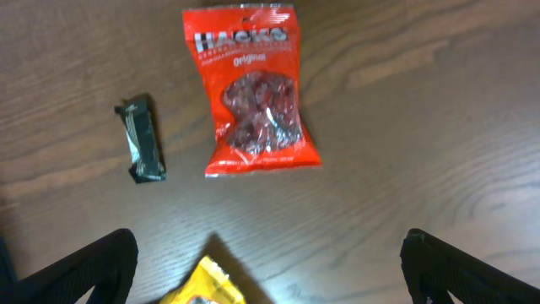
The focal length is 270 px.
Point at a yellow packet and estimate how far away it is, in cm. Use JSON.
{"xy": [208, 288], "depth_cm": 26.3}
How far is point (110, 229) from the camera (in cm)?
28.7
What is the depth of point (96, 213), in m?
0.286
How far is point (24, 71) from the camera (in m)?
0.273
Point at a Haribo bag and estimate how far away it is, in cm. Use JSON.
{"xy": [242, 37], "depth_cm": 25.6}
